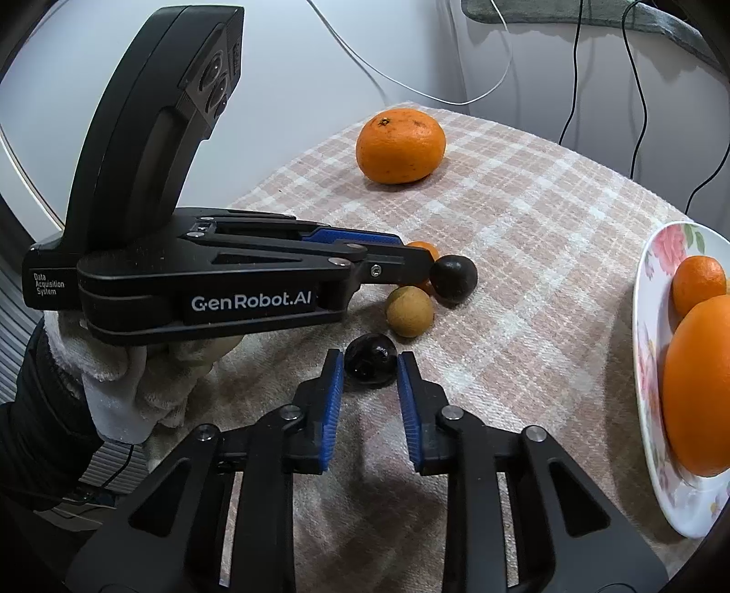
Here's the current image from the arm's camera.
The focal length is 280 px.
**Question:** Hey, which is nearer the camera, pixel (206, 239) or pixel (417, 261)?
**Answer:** pixel (206, 239)

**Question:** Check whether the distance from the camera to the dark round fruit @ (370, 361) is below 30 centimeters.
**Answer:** Yes

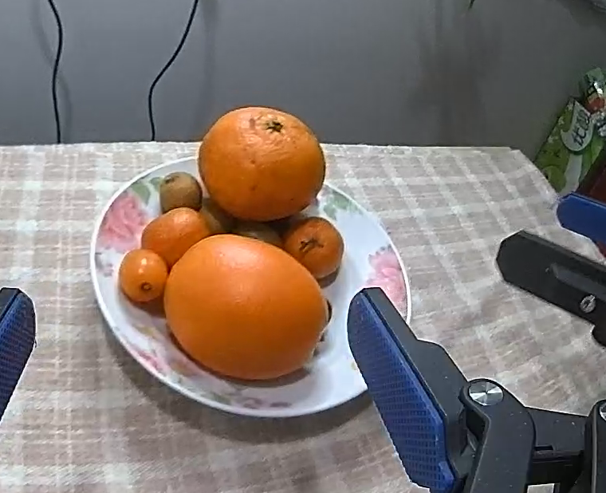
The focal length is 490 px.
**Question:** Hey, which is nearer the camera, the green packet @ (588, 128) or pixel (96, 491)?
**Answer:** pixel (96, 491)

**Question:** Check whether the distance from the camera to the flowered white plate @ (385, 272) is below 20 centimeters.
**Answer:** No

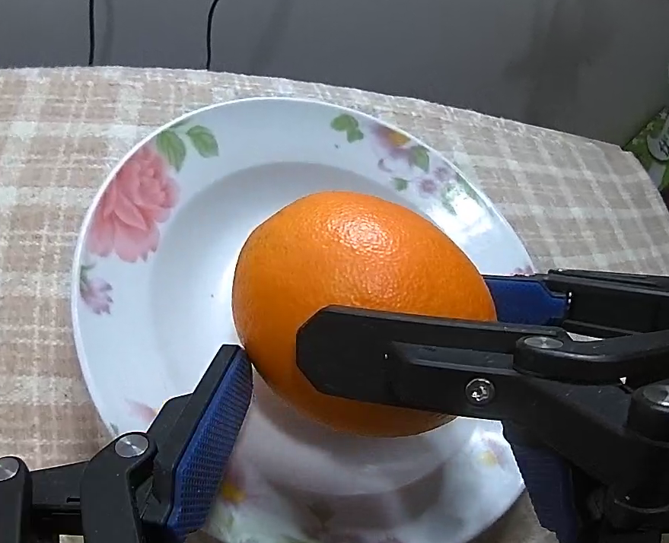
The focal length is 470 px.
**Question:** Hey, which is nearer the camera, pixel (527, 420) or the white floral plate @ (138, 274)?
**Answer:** pixel (527, 420)

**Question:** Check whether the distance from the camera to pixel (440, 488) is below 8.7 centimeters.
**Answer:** No

